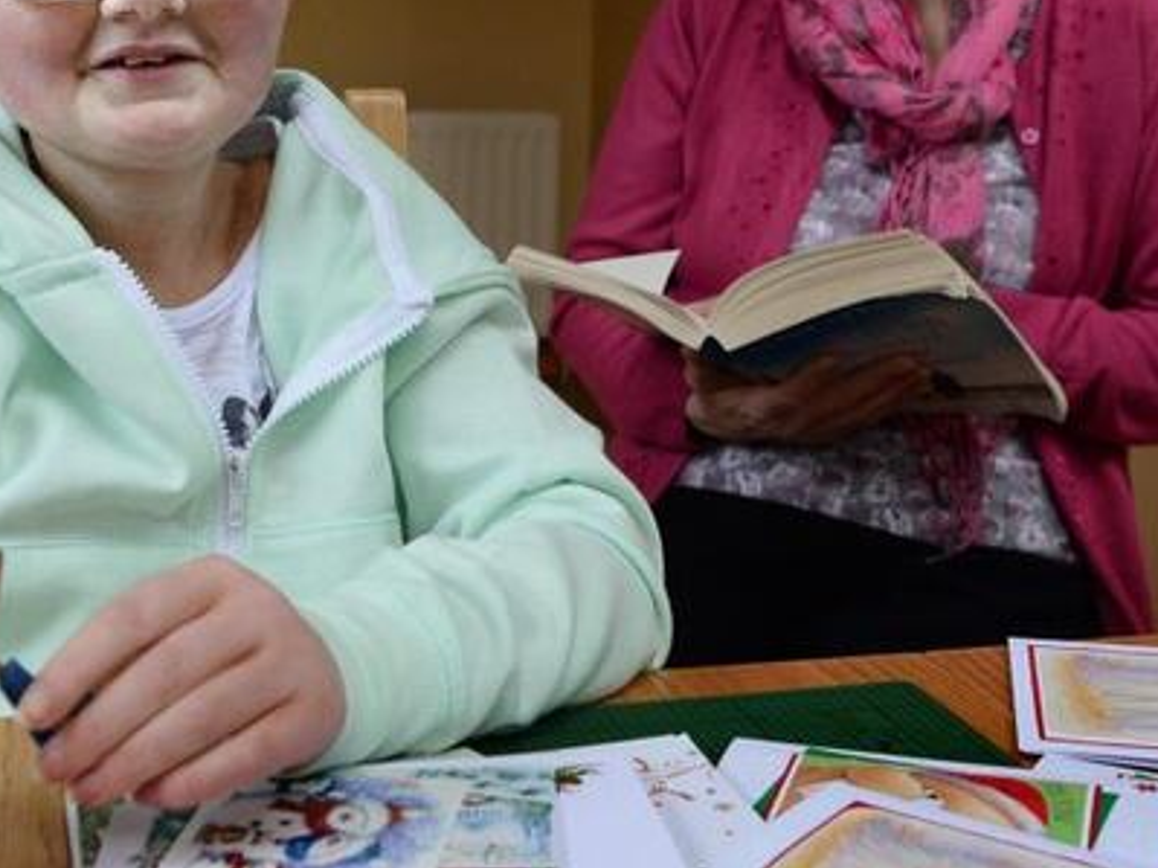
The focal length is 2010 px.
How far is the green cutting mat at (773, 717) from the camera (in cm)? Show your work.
Edge pixels: (469, 744), (995, 744)
Physical size ≈ 23.8 cm
Size in the image = 995 - 469 = 526 px
Depth = focal length × physical size / size in the image = 2010 × 23.8 / 526 = 90.9 cm
